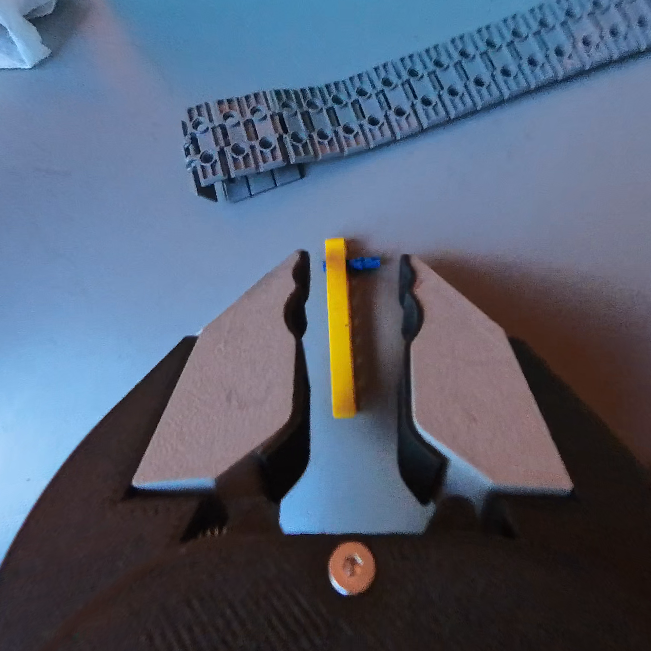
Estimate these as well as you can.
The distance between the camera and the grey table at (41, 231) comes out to 195mm.
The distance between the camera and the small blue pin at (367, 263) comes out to 157mm.
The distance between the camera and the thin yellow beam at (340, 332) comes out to 152mm.
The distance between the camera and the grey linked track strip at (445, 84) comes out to 159mm.
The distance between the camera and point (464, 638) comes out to 46mm.
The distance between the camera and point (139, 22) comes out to 205mm.
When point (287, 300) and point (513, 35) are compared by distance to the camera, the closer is point (287, 300).
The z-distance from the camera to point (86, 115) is 201mm.
